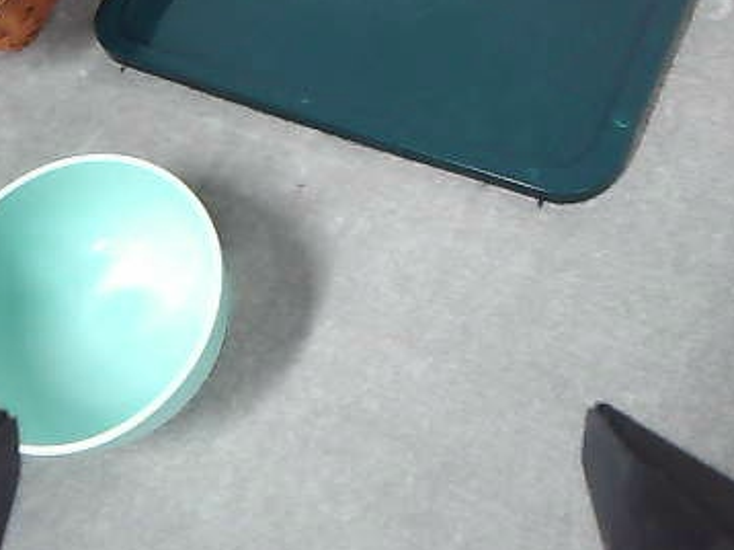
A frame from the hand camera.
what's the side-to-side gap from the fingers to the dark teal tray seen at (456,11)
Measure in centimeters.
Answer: right by 7.1cm
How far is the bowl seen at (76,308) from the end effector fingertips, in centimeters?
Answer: 29.6cm
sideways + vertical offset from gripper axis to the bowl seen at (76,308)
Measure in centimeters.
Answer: left by 9.8cm; down by 11.2cm
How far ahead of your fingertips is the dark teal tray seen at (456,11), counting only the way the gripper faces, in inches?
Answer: 12.9in
